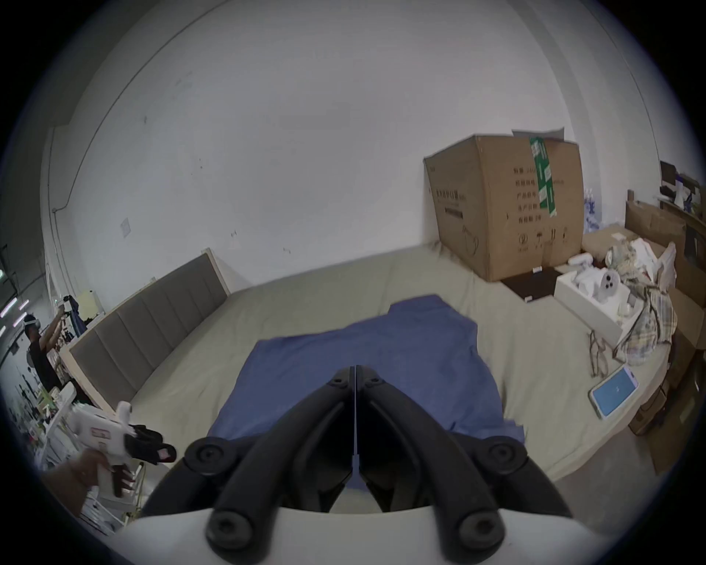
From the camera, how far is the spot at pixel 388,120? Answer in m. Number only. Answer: 0.914
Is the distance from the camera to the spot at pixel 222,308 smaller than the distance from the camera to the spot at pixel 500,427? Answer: no
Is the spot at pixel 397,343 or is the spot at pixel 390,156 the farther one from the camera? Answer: spot at pixel 390,156
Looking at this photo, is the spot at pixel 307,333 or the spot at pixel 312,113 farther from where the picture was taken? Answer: spot at pixel 312,113
